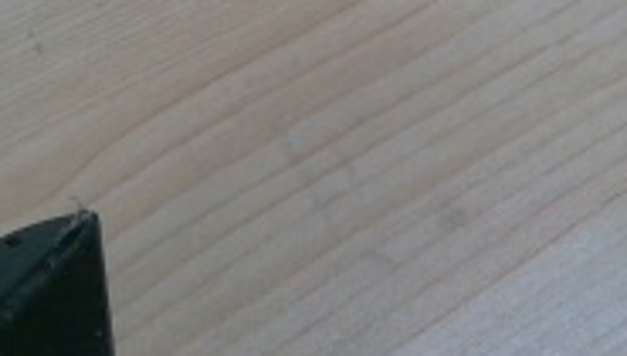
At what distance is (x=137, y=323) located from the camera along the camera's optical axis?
143mm

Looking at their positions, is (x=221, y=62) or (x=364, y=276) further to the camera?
(x=221, y=62)

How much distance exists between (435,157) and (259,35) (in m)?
0.05

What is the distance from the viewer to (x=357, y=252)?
0.14 metres

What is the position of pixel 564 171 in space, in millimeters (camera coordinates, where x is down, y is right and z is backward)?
(-1, 49, -140)

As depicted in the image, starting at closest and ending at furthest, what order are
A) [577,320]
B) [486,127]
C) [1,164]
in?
[577,320] → [486,127] → [1,164]

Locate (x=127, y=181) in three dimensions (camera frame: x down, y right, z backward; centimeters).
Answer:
(0.1, -4.0, -16.1)

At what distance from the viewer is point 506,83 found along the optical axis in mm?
154

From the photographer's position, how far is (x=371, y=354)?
13.0cm

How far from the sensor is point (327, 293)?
138 millimetres

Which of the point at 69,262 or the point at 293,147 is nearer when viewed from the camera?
the point at 69,262

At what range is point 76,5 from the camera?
0.636 feet

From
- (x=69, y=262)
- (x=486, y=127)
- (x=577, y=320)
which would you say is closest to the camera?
(x=69, y=262)

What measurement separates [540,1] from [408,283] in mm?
73

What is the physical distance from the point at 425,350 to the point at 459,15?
0.08 metres

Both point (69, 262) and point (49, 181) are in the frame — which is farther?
point (49, 181)

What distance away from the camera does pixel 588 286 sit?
0.420 feet

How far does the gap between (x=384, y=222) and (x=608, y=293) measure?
0.04m

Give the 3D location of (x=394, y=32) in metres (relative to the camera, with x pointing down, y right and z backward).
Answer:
(-0.033, 0.019, -0.167)

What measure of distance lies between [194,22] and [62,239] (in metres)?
0.10

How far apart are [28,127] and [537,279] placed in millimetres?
119

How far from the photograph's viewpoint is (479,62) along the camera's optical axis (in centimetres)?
15.8

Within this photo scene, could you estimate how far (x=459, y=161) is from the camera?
0.15 meters
